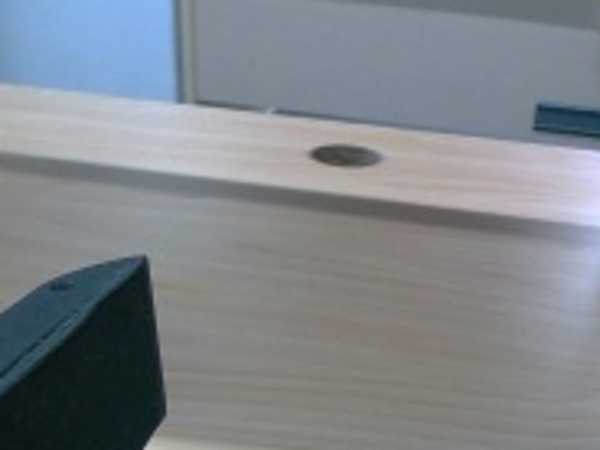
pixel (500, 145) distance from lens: 535 mm
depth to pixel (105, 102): 581 mm
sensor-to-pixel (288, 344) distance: 274 mm
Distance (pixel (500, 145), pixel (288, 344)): 324 mm
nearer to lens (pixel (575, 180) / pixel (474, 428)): pixel (474, 428)
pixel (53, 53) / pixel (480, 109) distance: 948 mm
